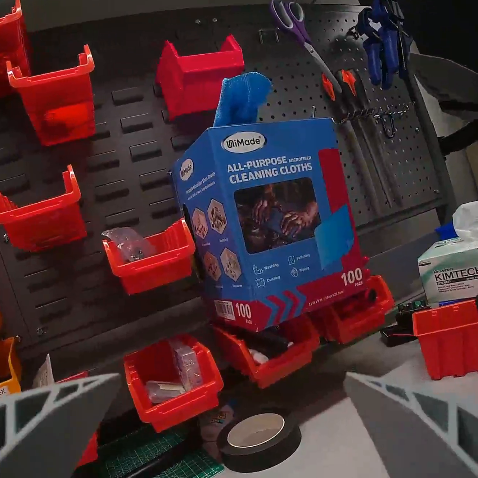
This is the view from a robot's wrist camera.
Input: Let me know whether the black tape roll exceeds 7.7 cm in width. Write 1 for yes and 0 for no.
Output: 1
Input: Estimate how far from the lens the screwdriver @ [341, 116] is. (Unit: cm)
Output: It's 69.4 cm away.
